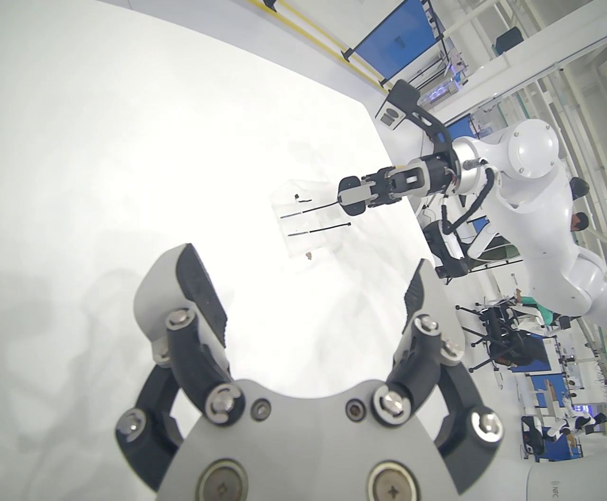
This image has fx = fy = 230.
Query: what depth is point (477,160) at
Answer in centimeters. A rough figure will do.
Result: Close to 27 cm.
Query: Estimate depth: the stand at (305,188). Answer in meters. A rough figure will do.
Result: It's about 0.38 m away.
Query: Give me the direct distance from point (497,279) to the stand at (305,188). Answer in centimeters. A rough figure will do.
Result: Best guess: 482 cm.
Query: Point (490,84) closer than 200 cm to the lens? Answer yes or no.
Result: No
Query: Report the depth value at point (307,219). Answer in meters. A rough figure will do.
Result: Maybe 0.35 m.
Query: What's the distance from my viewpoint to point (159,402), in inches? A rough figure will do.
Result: I'd estimate 3 in.
